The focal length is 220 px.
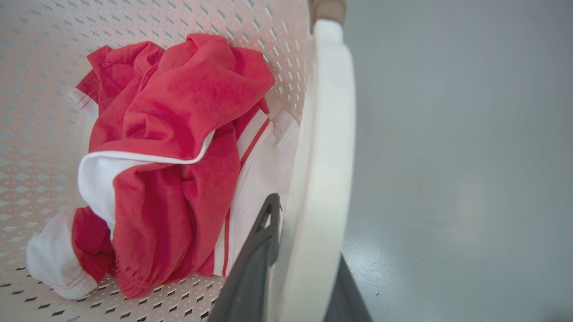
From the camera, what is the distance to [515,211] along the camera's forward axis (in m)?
0.30

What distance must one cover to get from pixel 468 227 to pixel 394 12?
1.149 ft

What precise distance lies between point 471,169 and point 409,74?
172 millimetres

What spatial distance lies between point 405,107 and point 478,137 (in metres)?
0.12

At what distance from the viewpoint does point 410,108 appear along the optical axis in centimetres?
32.7

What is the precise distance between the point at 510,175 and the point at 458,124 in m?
0.10

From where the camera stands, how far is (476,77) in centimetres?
34.0

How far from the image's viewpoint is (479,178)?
31.6cm

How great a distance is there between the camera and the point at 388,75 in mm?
337

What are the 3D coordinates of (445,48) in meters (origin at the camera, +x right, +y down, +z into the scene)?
(0.257, -0.211, 0.347)

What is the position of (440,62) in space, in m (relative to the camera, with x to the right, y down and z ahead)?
(0.245, -0.186, 0.344)

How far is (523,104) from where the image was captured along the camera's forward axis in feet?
1.06

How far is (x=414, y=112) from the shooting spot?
327 millimetres

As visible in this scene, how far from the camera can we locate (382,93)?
331mm

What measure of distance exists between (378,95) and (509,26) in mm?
257

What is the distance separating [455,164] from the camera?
12.59 inches

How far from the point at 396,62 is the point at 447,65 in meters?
0.09

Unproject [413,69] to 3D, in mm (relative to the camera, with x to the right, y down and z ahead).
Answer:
(197, -169, 337)
